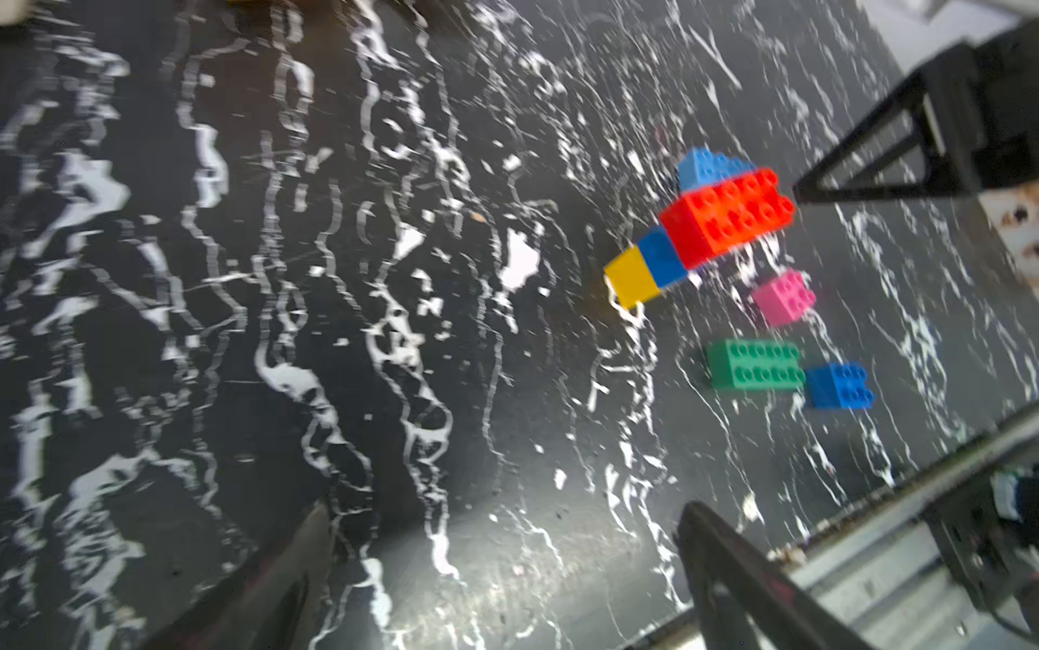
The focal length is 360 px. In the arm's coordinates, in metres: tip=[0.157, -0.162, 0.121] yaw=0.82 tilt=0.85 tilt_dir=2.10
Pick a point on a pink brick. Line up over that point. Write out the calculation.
Pink brick: pixel (784, 299)
Where the gripper would land: (445, 486)
Offset right in the image ≈ 0.254 m
Offset up in the image ≈ 0.121 m
Image right, in the arm's axes = (cos(yaw), sin(yaw)) = (cos(0.82), sin(0.82)) = (0.682, 0.731)
Image up, in the arm's axes = (-sin(yaw), cos(yaw)) = (-0.731, 0.682)
Move = offset right · image right + offset up · image up = 0.254 · (0.682, 0.731) + 0.121 · (-0.731, 0.682) = (0.085, 0.268) m
Goal = tip + move = (0.157, -0.162) + (0.085, 0.268) = (0.242, 0.106) m
Length of the move = √(0.085² + 0.268²) = 0.281 m
Lined up already (within 0.02 m)? 0.281 ≥ 0.02, so no
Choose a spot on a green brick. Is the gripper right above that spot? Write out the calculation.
Green brick: pixel (748, 364)
Where the gripper would land: (445, 486)
Offset right in the image ≈ 0.205 m
Offset up in the image ≈ 0.070 m
Image right, in the arm's axes = (cos(yaw), sin(yaw)) = (cos(0.82), sin(0.82)) = (0.682, 0.731)
Image up, in the arm's axes = (-sin(yaw), cos(yaw)) = (-0.731, 0.682)
Move = offset right · image right + offset up · image up = 0.205 · (0.682, 0.731) + 0.070 · (-0.731, 0.682) = (0.089, 0.198) m
Goal = tip + move = (0.157, -0.162) + (0.089, 0.198) = (0.246, 0.036) m
Length of the move = √(0.089² + 0.198²) = 0.217 m
Lined up (within 0.02 m)? 0.217 ≥ 0.02, so no
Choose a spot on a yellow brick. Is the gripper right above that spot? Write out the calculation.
Yellow brick: pixel (629, 274)
Where the gripper would land: (445, 486)
Offset right in the image ≈ 0.113 m
Offset up in the image ≈ 0.122 m
Image right, in the arm's axes = (cos(yaw), sin(yaw)) = (cos(0.82), sin(0.82)) = (0.682, 0.731)
Image up, in the arm's axes = (-sin(yaw), cos(yaw)) = (-0.731, 0.682)
Move = offset right · image right + offset up · image up = 0.113 · (0.682, 0.731) + 0.122 · (-0.731, 0.682) = (-0.012, 0.166) m
Goal = tip + move = (0.157, -0.162) + (-0.012, 0.166) = (0.145, 0.004) m
Length of the move = √((-0.012)² + 0.166²) = 0.166 m
Lined up (within 0.02 m)? 0.166 ≥ 0.02, so no
